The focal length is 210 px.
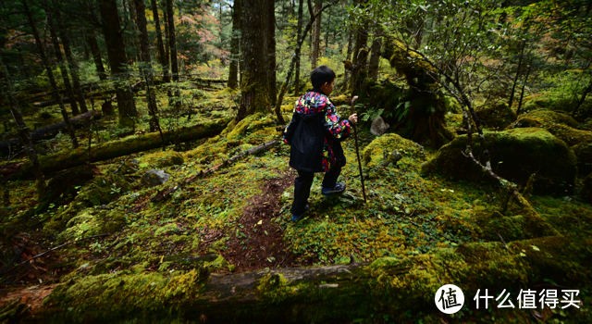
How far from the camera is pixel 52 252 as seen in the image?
11.3 feet

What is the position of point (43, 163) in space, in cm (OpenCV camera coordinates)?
(-852, 5, 714)

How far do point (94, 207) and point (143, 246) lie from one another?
2.26m

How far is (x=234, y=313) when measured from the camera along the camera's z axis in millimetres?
1841

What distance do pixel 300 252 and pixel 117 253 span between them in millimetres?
2970

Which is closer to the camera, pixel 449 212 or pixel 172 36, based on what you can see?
pixel 449 212

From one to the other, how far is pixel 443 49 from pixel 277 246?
17.1ft

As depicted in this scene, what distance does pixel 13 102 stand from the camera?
4.83 m

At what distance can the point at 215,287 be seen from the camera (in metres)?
1.96

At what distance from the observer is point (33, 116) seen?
13.8 m

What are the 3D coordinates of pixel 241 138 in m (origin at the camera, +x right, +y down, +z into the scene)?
(-2.11, -0.92, 8.24)

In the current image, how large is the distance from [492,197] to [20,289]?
632 centimetres

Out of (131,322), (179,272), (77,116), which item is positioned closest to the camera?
(131,322)

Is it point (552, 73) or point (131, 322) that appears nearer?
point (131, 322)

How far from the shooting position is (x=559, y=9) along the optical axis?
5520 mm

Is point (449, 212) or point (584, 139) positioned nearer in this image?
point (449, 212)

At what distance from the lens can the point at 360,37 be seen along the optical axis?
9133 millimetres

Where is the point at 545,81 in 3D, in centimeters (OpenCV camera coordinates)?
(932, -303, 790)

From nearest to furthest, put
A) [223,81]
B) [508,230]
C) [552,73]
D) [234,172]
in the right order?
[508,230] → [234,172] → [552,73] → [223,81]

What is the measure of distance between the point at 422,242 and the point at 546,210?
7.27 ft

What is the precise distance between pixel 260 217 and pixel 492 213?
12.0ft

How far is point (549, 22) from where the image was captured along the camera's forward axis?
6406 millimetres

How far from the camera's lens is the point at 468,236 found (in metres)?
2.87
